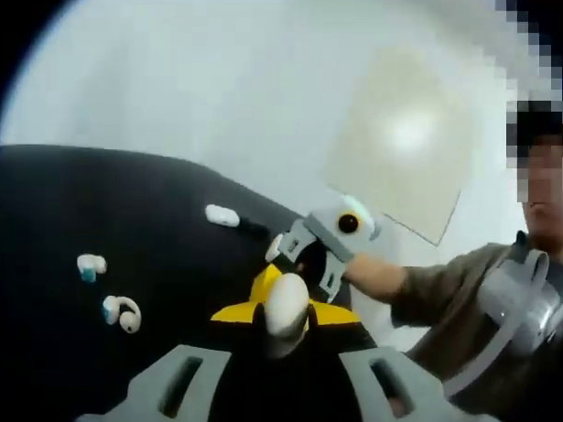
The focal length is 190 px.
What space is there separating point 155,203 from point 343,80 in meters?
0.78

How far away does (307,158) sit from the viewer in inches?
27.34

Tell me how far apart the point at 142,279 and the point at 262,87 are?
0.82 metres

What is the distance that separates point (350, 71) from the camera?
61.6 centimetres

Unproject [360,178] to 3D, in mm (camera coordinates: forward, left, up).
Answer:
(661, -286, 118)

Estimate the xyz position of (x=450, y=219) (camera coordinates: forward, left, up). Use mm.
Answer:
(578, -705, -31)

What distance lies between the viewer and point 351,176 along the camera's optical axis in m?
0.67

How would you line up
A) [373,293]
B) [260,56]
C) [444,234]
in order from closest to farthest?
1. [373,293]
2. [444,234]
3. [260,56]

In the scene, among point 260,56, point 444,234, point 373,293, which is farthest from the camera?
point 260,56

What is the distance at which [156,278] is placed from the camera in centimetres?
13.2

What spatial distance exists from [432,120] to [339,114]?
0.42m

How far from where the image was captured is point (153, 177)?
13.85 inches

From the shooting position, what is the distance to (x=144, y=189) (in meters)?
0.28

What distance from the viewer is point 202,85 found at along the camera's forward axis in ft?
1.88

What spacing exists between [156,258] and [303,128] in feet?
2.21

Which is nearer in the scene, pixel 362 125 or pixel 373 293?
pixel 373 293

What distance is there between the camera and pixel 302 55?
0.65 metres

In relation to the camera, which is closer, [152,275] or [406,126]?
[152,275]

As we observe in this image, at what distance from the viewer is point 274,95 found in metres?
0.70

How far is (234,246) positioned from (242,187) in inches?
19.15

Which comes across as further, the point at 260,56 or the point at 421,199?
the point at 260,56

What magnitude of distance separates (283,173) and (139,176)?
505 mm

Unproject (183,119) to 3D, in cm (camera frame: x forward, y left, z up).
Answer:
(59.2, 36.2, 33.8)
